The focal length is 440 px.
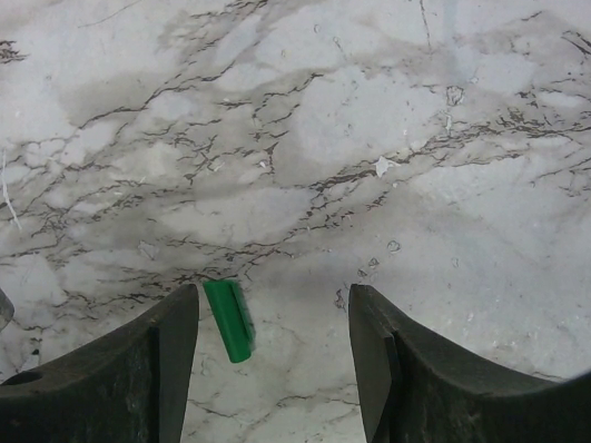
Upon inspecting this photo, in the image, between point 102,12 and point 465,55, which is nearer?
point 465,55

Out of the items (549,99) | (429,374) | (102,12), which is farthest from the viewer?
(102,12)

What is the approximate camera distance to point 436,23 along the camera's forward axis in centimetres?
19.5

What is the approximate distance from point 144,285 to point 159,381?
129 millimetres

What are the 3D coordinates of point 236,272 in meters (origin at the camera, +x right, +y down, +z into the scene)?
(-0.029, 0.025, 0.214)

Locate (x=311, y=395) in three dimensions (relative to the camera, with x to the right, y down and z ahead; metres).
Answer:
(0.008, 0.086, 0.213)

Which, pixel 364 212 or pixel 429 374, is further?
pixel 364 212

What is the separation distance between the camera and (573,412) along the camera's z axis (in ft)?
0.12

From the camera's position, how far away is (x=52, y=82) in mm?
221

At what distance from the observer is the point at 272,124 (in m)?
0.21

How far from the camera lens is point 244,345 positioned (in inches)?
8.20

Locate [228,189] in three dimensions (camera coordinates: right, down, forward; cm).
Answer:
(-3.2, -1.5, 21.2)

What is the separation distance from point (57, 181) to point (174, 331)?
15.0 centimetres

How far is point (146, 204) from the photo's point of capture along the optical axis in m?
0.22

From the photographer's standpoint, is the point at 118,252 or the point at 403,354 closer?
the point at 403,354

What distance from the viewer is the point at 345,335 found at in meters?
0.21

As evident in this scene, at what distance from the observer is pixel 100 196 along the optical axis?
221 millimetres

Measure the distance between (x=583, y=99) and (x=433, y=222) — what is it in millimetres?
81

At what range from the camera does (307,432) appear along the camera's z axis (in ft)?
0.70

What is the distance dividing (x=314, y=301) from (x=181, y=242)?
0.234ft

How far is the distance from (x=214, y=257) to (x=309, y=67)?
0.330 ft

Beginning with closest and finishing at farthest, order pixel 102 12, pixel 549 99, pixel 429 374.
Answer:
pixel 429 374, pixel 549 99, pixel 102 12

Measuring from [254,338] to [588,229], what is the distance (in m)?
0.16
